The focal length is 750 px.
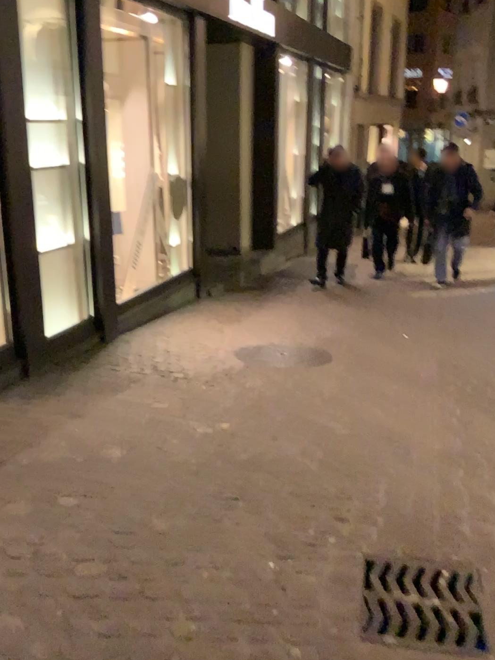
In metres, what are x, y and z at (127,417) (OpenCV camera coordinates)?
(-0.64, 0.47, 3.96)

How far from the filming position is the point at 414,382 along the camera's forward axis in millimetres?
4795

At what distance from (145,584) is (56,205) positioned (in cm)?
302

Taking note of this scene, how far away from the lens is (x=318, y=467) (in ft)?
11.1

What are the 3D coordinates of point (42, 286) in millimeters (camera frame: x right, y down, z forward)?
(-1300, -273, 4737)

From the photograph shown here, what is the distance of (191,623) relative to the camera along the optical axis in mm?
2200

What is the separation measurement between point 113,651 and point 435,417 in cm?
255

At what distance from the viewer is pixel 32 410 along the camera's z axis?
4.00 metres

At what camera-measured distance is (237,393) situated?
443 centimetres

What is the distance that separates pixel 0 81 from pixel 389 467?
9.92 feet

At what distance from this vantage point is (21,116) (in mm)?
4390

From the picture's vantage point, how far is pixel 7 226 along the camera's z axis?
14.5 ft

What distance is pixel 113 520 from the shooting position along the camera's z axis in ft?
9.27

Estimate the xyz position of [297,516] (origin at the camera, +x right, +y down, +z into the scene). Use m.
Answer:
(0.20, 0.73, 2.91)

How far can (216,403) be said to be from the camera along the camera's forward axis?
13.9 feet

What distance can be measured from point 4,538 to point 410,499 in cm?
161
